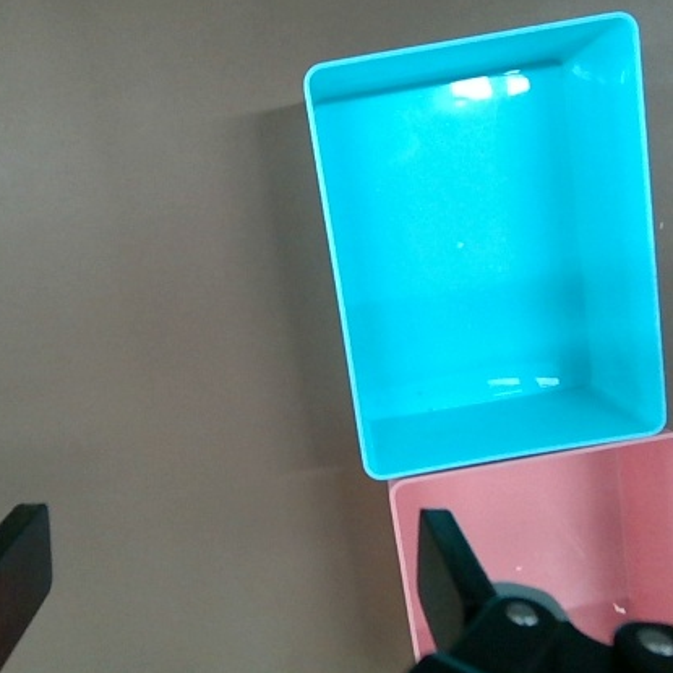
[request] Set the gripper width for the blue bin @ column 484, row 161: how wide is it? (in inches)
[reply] 10.0 inches
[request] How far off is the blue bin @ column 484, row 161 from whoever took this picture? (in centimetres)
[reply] 55.7 centimetres
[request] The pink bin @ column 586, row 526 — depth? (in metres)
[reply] 0.602 metres
